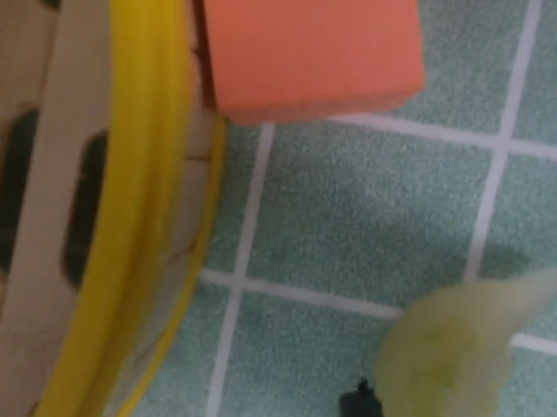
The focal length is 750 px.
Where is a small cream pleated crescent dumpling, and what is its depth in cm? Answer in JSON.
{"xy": [444, 364], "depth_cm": 14.6}
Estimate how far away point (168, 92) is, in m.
0.104
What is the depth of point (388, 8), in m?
0.126
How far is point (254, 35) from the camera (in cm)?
12.8
